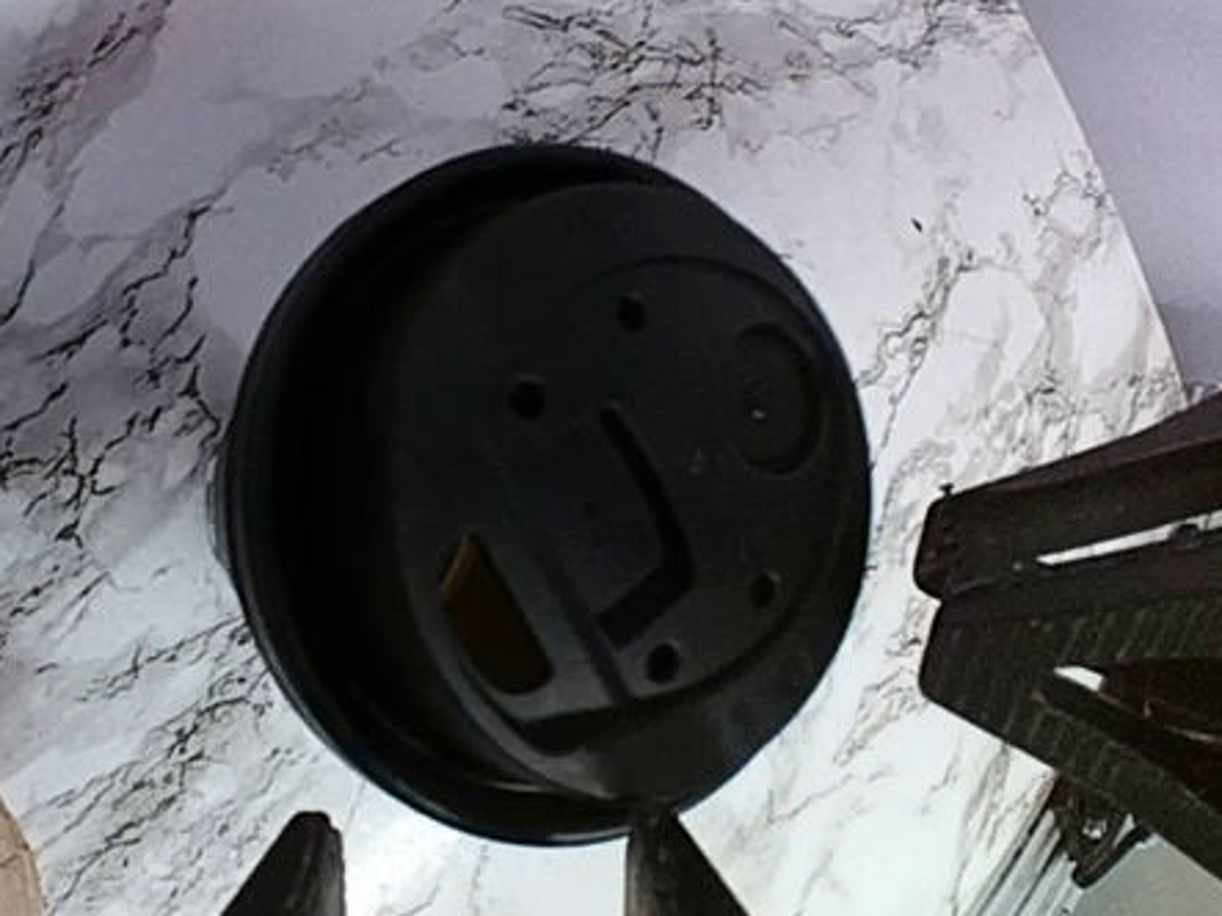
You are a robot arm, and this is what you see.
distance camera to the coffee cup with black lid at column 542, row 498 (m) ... 0.096
